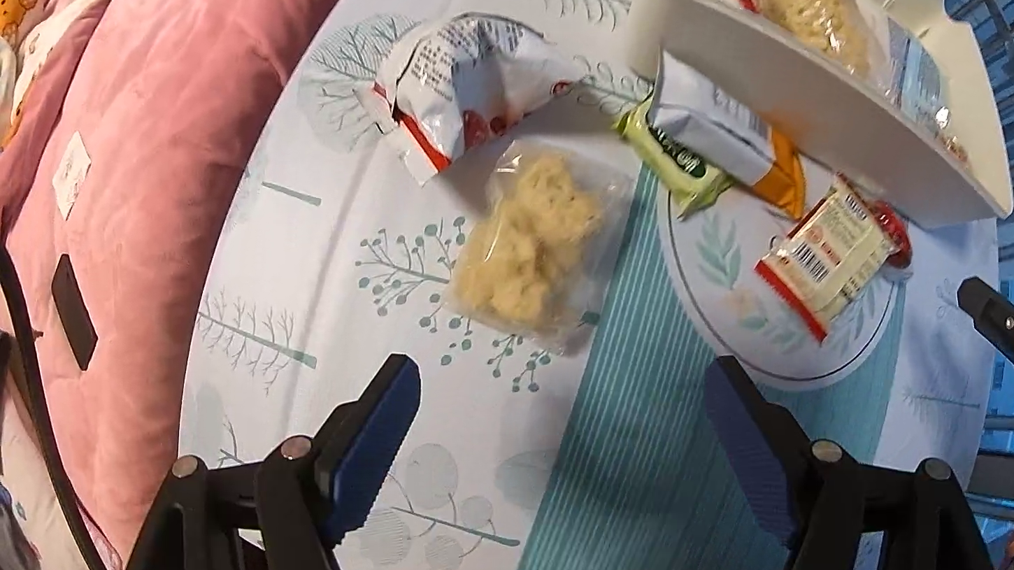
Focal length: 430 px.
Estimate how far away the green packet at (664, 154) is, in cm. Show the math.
Physical span ~ 6.7 cm
Edges: (624, 113), (712, 203)
Span in pixels = sqrt((712 - 624)**2 + (203 - 113)**2) = 126 px
Depth = focal length * physical span / span in pixels = 430 * 6.7 / 126 = 22.9 cm
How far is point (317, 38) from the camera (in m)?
0.220
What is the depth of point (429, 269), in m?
0.204
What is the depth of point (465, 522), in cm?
18.1
